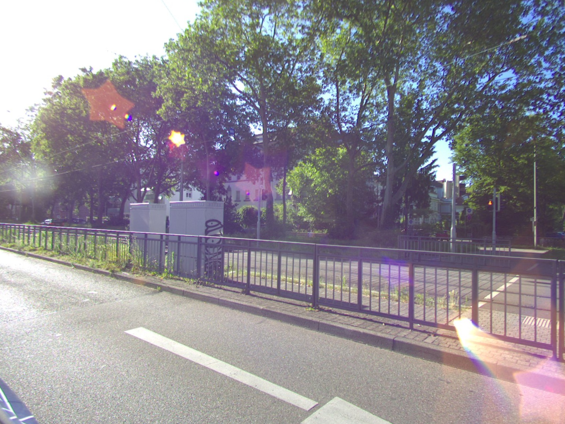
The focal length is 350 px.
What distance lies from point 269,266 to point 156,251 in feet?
11.0

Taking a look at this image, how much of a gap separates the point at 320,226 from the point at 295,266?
125 ft

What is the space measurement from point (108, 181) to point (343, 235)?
36.7m

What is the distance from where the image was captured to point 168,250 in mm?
8268

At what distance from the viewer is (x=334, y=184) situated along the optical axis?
1660 inches

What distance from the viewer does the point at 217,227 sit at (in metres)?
7.70

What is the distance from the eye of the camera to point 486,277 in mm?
9536

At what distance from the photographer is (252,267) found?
10563mm

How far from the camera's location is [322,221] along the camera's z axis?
46.0 metres

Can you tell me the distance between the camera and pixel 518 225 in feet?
136

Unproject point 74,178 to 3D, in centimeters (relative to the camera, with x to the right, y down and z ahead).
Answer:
(-3204, -495, 5441)

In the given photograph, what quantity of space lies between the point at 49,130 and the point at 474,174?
45.5 metres

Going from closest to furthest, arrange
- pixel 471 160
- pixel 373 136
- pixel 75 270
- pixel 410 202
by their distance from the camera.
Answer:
pixel 75 270, pixel 373 136, pixel 471 160, pixel 410 202

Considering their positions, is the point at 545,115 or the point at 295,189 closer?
the point at 545,115

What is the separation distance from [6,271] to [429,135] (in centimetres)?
2119

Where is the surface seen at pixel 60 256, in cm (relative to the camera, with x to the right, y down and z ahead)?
(-720, 142, 1145)

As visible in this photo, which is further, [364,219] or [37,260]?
[364,219]

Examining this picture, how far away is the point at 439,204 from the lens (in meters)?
78.8

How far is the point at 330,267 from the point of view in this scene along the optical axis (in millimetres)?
10664

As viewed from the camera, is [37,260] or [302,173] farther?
[302,173]

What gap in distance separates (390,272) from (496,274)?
3.19m

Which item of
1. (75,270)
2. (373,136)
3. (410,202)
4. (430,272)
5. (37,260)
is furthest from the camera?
(410,202)

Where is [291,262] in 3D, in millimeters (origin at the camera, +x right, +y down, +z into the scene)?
(297, 1665, 12065)
